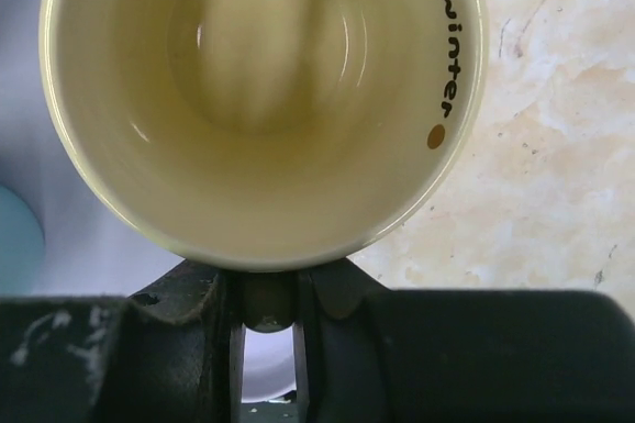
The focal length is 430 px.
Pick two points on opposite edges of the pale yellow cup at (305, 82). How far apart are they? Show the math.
Actual size ≈ 9.1 cm
Opposite edges: (44, 82), (481, 82)
Size in the image = 481 - 44 = 437 px
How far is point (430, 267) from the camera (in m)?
0.199
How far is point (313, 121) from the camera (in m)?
0.144
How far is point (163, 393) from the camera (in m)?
0.043
